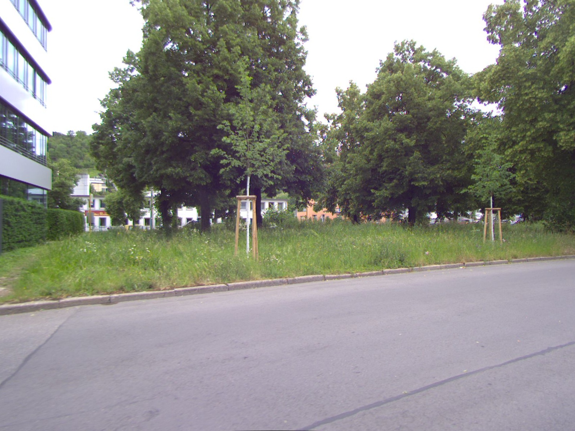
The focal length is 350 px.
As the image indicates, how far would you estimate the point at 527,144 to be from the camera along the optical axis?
17833mm

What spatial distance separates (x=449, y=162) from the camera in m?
23.8

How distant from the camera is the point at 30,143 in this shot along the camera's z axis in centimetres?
2732

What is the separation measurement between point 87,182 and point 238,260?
75.7m

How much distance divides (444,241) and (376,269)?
4019 mm

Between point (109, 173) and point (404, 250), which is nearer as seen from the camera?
point (404, 250)

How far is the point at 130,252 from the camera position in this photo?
364 inches

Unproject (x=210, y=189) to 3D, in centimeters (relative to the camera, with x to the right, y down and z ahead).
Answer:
(-529, -170, 2424)

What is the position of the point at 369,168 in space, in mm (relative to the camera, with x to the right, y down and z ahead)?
(6500, -3587, 28336)

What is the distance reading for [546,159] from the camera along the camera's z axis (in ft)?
71.3

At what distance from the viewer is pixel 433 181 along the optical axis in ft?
76.1

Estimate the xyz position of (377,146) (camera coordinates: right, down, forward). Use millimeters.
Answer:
(6618, -4938, 26393)

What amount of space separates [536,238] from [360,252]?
31.8ft

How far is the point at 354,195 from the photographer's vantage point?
87.7 ft

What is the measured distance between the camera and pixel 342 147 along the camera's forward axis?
3264cm

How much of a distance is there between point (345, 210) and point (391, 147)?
24.7ft

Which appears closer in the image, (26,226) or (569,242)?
(26,226)

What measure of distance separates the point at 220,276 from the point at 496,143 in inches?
715

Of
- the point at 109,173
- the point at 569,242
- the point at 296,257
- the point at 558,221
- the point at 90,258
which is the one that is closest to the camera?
the point at 296,257

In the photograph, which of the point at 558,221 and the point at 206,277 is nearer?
the point at 206,277

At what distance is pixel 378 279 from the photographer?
8.24 metres

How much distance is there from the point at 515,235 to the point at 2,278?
19.0 metres

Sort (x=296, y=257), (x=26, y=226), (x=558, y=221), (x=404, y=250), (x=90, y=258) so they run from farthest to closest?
(x=558, y=221), (x=26, y=226), (x=404, y=250), (x=90, y=258), (x=296, y=257)
